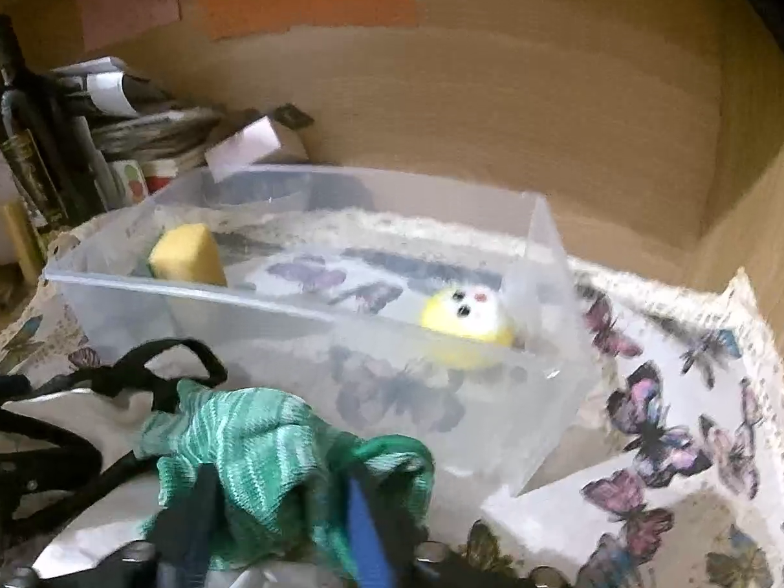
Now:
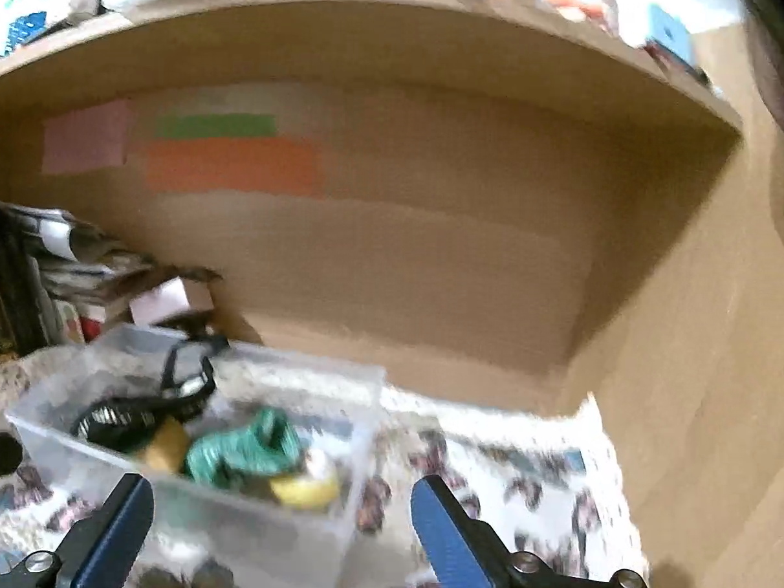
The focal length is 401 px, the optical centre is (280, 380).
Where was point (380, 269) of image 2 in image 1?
[501, 105]
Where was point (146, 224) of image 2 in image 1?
[214, 76]
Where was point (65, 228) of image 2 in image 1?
[118, 75]
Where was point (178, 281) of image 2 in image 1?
[263, 121]
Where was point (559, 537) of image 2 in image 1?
[734, 427]
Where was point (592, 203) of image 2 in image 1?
[711, 62]
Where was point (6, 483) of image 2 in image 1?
[58, 373]
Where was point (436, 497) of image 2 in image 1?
on the gripper
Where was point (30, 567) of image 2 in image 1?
on the gripper
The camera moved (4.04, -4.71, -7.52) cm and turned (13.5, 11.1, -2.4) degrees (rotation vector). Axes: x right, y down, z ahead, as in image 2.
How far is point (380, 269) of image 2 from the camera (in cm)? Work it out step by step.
Match in image 1: (501, 105)
Lens distortion: too large to triangulate
Depth ≈ 40.6 cm
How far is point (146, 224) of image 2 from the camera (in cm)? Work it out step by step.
Match in image 1: (214, 76)
Lens distortion: too large to triangulate
Depth ≈ 44.6 cm
